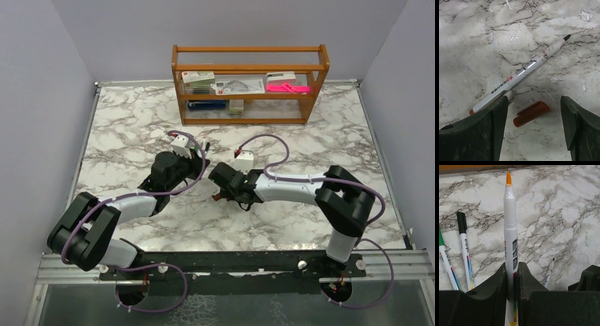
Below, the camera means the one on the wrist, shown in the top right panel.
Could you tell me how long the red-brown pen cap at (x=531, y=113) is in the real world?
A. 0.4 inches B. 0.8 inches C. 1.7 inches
C
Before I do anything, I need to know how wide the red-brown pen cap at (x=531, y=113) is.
0.6 inches
